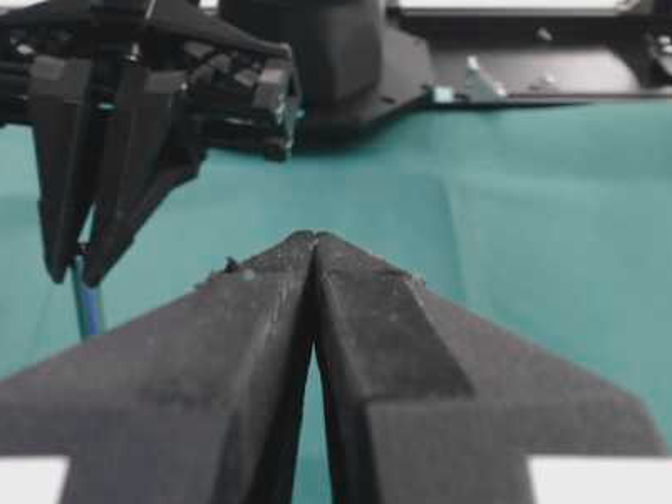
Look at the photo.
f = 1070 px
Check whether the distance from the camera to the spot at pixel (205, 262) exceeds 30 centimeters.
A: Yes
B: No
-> A
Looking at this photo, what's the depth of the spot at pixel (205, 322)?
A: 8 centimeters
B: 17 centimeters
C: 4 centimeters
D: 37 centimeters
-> A
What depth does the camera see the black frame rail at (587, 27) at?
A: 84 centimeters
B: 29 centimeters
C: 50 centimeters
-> A
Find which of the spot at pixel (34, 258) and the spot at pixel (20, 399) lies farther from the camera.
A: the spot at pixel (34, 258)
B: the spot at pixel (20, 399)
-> A
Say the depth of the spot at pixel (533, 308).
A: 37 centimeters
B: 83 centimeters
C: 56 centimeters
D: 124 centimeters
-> C
